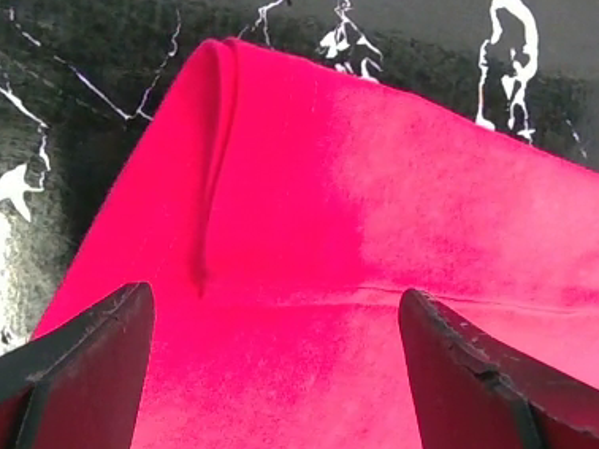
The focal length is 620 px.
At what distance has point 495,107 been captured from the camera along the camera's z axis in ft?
0.62

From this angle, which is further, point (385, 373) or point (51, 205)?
point (385, 373)

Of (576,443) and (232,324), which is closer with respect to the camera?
(576,443)

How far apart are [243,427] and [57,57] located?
115mm

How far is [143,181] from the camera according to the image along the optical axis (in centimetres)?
16.2

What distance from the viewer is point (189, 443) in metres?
0.18

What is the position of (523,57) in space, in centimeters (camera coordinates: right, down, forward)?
(6.8, -5.0, 18.7)

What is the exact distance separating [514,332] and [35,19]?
0.17m

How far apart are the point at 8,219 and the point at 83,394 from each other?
80 mm

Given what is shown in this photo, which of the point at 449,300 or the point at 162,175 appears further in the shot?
the point at 449,300

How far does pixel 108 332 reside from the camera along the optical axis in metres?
0.11

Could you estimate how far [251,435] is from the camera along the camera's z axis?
184mm

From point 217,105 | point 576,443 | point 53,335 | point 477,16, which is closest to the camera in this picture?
point 576,443

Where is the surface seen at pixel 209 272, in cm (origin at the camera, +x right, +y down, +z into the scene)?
(-2.4, 1.3, 16.7)

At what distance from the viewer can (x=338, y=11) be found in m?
0.17

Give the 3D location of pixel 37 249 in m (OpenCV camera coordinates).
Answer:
(-0.069, 0.007, 0.161)

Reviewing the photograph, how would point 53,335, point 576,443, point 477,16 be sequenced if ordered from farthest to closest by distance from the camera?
1. point 477,16
2. point 53,335
3. point 576,443

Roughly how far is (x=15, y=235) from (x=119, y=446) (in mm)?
70

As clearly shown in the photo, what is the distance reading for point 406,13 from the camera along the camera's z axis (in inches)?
6.91

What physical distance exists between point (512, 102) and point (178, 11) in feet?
0.34

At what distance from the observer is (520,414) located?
0.08m

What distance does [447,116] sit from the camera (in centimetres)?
17.5

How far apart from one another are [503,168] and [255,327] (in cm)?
8.7
